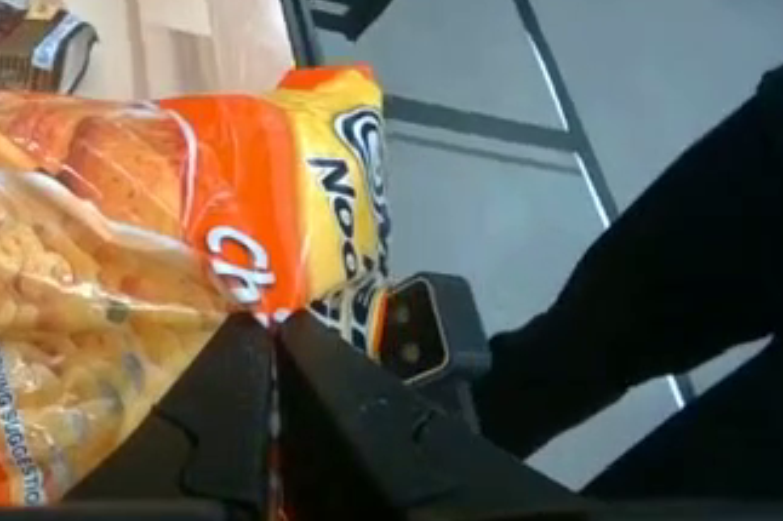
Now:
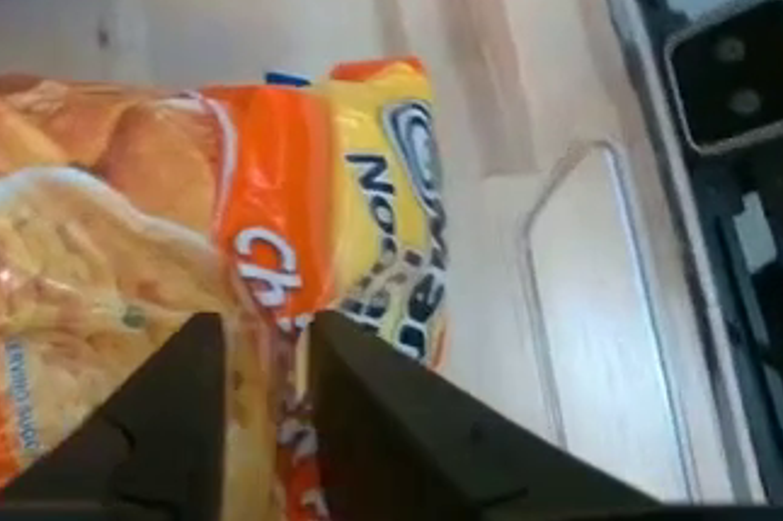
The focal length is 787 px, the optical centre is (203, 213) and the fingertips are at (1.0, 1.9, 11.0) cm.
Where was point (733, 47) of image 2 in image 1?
[404, 312]
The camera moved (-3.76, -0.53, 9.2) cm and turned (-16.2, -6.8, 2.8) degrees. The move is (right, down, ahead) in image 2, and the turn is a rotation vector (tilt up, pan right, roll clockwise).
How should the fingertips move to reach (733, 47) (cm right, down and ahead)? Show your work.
Match in image 1: (404, 312)
Lens distortion: small
Corrected for the turn = (404, 312) rotated by (16.2, 6.8, -2.8) degrees = (509, 74)
Shift in x = 509 − 733 = -224 px
Pixels from centre = 509 − 203 = 306 px
Depth = (focal length × move right − pixels from centre × move ahead) / shift = (787 × (-3.76) − 306 × 9.2) / (-224) = (-2959.12 − 2815.2) / (-224) = -5774.32 / (-224) = 25.8 cm
Right of the camera ≈ 17.6 cm
Down from the camera ≈ -5.5 cm
Offset = (right, down, depth) − fingertips = (17.6, -5.5, 25.8) − (1.0, 1.9, 11.0) = (16.6, -7.4, 14.8) cm
Is that point where the fingertips would close? no
